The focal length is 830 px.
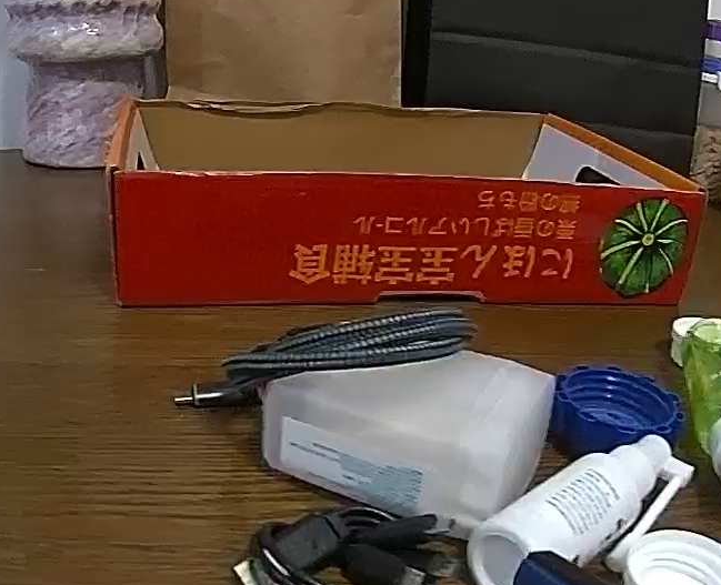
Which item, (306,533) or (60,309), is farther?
(60,309)

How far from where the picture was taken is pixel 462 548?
9.96 inches

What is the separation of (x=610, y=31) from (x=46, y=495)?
1.990 feet

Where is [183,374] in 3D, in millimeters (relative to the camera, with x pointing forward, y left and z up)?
(349, 75, -35)

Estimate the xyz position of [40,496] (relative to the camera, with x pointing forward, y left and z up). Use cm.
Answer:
(25.8, 10.7, -6.8)

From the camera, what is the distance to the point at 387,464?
0.838 feet

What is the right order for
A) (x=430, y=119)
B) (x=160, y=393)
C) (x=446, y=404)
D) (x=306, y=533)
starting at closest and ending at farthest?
1. (x=306, y=533)
2. (x=446, y=404)
3. (x=160, y=393)
4. (x=430, y=119)

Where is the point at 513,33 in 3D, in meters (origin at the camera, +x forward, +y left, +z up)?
(0.671, -0.133, 0.218)

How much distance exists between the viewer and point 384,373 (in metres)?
0.266

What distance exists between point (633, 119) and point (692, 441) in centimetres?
44.6

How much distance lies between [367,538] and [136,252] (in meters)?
0.213

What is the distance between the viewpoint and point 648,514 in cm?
26.3

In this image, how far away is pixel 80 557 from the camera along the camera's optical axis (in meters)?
0.232

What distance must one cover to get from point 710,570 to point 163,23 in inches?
24.74

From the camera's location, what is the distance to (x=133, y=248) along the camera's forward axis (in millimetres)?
394

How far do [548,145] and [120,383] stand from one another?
16.92 inches

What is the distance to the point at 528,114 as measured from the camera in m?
0.654

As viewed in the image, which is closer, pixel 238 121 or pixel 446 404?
pixel 446 404

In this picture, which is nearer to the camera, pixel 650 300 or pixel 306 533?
pixel 306 533

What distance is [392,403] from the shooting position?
0.259 meters

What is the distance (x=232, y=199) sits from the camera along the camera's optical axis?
15.50 inches

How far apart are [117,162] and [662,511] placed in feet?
0.941

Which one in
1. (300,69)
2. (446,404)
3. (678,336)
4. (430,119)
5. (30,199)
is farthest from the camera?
(300,69)
